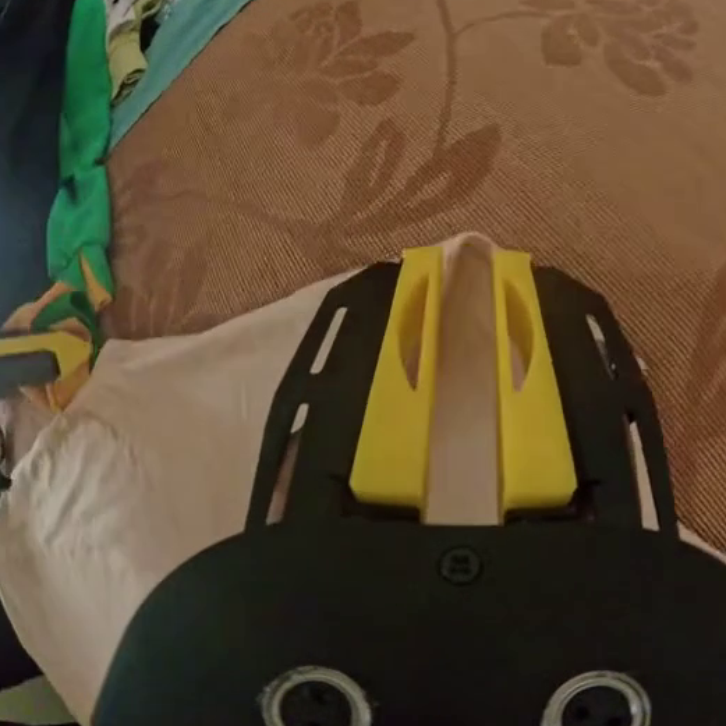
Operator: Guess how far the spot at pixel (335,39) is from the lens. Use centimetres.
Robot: 30.7
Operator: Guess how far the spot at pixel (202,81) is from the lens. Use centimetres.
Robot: 37.5
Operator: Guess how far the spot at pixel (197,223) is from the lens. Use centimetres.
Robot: 34.0
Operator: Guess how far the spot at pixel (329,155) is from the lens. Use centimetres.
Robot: 29.1
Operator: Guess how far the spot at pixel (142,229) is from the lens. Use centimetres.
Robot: 37.2
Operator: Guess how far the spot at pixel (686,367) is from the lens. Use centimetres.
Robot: 18.0
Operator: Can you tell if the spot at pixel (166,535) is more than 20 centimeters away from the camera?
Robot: yes
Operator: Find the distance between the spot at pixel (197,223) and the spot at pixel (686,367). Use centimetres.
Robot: 40.3
